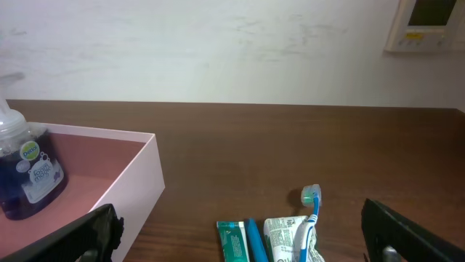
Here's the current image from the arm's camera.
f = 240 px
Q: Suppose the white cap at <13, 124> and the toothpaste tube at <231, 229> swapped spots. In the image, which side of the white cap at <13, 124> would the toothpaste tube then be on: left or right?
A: left
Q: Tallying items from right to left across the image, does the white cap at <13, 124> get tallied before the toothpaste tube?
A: no
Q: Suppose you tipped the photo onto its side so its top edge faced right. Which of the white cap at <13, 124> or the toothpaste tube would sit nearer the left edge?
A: the toothpaste tube
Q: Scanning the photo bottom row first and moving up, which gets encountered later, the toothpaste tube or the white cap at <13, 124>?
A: the white cap
